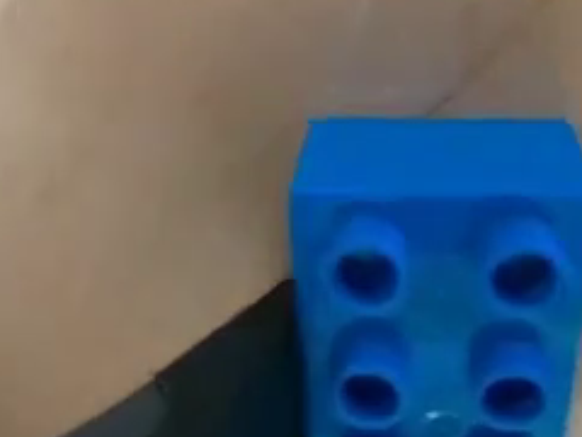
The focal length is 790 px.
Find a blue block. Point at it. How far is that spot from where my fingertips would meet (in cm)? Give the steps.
Where the fingertips would meet: at (446, 317), depth ≈ 11.0 cm
Blue block: at (444, 207), depth ≈ 7.7 cm
Ahead = object depth − fingertip depth = 7.7 − 11.0 = -3.3 cm
Right of the fingertips ≈ -0.3 cm
Down from the fingertips ≈ -1.6 cm
Distance = √(ahead² + right² + down²) = √((-3.3)² + (-0.3)² + (-1.6)²) = 3.7 cm
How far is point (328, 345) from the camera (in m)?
0.084
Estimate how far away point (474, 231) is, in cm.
7.9
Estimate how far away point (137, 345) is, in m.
0.111
